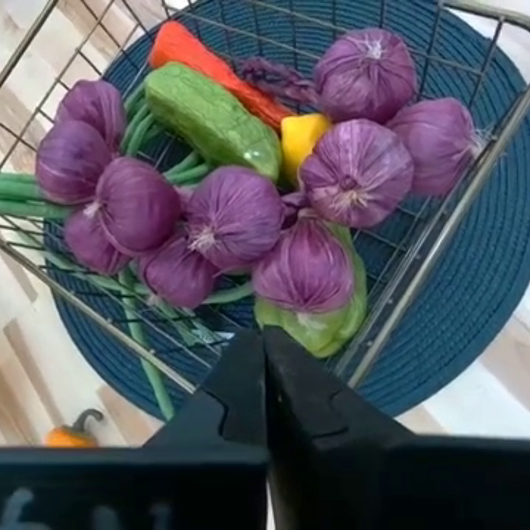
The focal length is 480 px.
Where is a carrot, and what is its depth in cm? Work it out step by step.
Location: (177, 46)
Endpoints: (156, 40), (271, 98)
Span in the image = sqrt((271 - 156)^2 + (98 - 40)^2) = 129 px
Actual span: about 9.6 cm
Depth = focal length * actual span / span in the image = 480 * 9.6 / 129 = 35.7 cm
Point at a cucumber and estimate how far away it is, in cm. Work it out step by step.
Location: (190, 102)
Endpoints: (194, 149), (236, 98)
Span in the image = sqrt((236 - 194)^2 + (149 - 98)^2) = 66 px
Actual span: about 4.3 cm
Depth = focal length * actual span / span in the image = 480 * 4.3 / 66 = 31.3 cm
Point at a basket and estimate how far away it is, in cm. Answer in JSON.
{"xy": [284, 30], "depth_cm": 39.6}
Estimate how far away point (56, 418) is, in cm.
37.6
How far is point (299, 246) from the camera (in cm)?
22.5
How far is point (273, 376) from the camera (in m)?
0.083
